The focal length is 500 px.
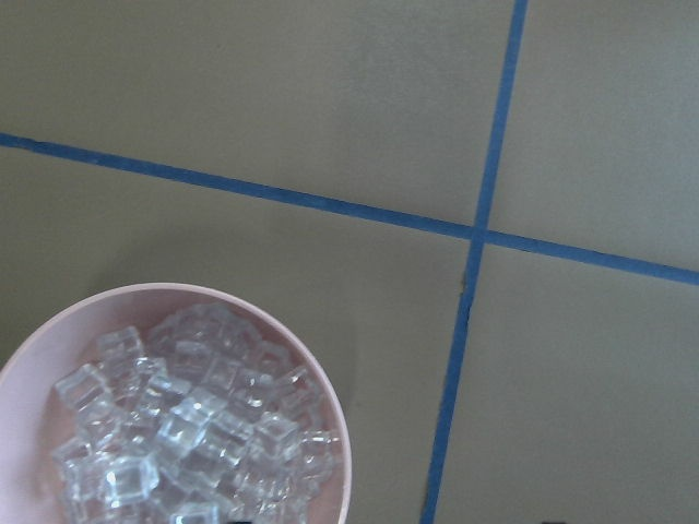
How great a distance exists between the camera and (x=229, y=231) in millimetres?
375

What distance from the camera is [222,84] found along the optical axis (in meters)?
0.38

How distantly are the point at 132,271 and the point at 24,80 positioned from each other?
16.9 centimetres

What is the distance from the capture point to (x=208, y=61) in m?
0.38

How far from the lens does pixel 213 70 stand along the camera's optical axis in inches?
15.08

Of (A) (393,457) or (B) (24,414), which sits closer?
(B) (24,414)

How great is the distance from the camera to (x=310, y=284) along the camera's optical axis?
37.2 centimetres

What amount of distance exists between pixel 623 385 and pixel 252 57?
369mm

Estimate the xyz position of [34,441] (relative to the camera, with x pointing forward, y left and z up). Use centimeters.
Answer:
(30.6, 19.3, -11.0)

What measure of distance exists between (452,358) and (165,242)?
0.23 meters

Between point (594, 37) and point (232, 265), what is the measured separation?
32.7 centimetres

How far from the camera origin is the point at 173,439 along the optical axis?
0.28m

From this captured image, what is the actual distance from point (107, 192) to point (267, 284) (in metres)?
0.14

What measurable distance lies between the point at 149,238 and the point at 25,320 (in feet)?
0.35

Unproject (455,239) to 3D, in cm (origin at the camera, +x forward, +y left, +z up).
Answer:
(37.6, -7.8, 1.5)

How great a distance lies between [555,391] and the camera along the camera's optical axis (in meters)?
0.37

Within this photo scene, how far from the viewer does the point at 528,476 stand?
36.5 cm

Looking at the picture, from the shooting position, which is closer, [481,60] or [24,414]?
[24,414]

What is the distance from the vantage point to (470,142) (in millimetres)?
381

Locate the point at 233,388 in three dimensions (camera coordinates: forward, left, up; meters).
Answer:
(0.312, 0.073, -0.079)

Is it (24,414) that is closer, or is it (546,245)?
(24,414)
